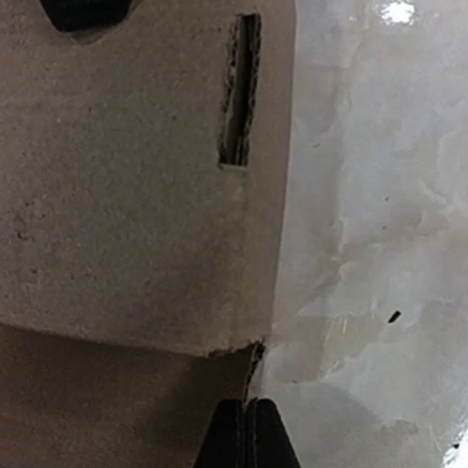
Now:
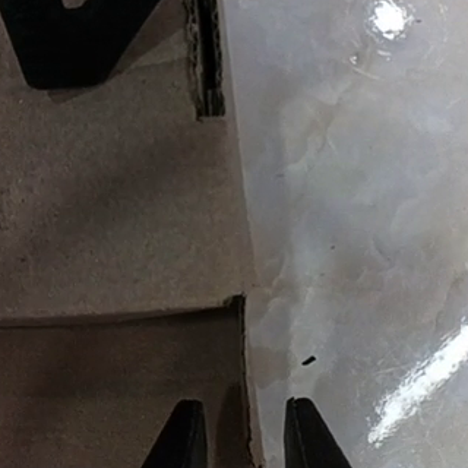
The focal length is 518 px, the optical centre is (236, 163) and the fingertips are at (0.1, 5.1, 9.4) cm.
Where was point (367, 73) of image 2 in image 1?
[372, 29]
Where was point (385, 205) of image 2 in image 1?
[425, 145]
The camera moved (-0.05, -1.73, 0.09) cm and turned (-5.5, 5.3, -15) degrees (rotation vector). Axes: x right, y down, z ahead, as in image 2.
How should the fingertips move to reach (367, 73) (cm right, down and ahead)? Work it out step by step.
In image 1: (372, 29)
Lens distortion: small
Without the rotation = (372, 29) rotated by (5.5, -5.3, 15) degrees = (362, 13)
Shift in y = 13 - 73 = -60 px
Pixels from centre = 13 - 163 = -150 px
Depth = (focal length · move down - pixels from centre · move ahead) / shift = (518 · (-1.73) - (-150) · 0.09) / (-60) = (-896.14 - (-13.5)) / (-60) = -882.64 / (-60) = 14.7 cm
Right of the camera = (x - centre x) · depth / focal length = (367 - 236) · 14.7 / 518 = 3.7 cm
Down from the camera = (y - centre y) · depth / focal length = (73 - 163) · 14.7 / 518 = -2.6 cm
Offset = (right, down, depth) - fingertips = (3.7, -2.6, 14.7) - (0.1, 5.1, 9.4) = (3.6, -7.7, 5.3) cm
Between the fingers? no
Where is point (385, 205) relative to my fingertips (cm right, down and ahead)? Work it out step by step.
In image 1: (425, 145)
Lens distortion: small
Without the rotation = (425, 145) rotated by (5.5, -5.3, 15) degrees = (378, 139)
Shift in y = 139 - 205 = -66 px
Pixels from centre = 139 - 163 = -24 px
Depth = (focal length · move down - pixels from centre · move ahead) / shift = (518 · (-1.73) - (-24) · 0.09) / (-66) = (-896.14 - (-2.16)) / (-66) = -893.98 / (-66) = 13.5 cm
Right of the camera = (x - centre x) · depth / focal length = (385 - 236) · 13.5 / 518 = 3.9 cm
Down from the camera = (y - centre y) · depth / focal length = (205 - 163) · 13.5 / 518 = 1.1 cm
Offset = (right, down, depth) - fingertips = (3.9, 1.1, 13.5) - (0.1, 5.1, 9.4) = (3.8, -4.0, 4.1) cm
Between the fingers? no
